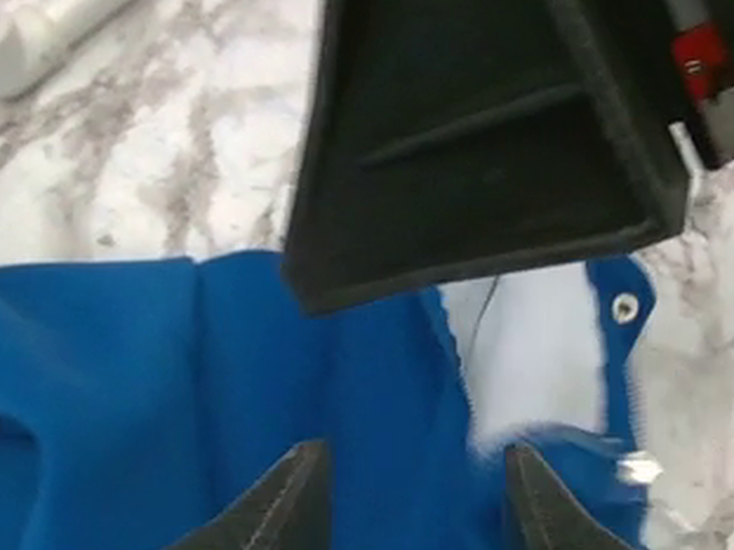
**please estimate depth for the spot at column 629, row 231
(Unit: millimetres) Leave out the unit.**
132

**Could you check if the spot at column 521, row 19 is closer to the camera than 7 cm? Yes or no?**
no

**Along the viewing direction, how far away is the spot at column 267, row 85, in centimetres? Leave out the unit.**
52.2

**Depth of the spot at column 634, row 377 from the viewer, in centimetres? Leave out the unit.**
43.5

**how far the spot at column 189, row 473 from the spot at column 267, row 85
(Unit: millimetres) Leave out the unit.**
263

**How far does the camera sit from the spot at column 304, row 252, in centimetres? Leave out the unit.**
17.0

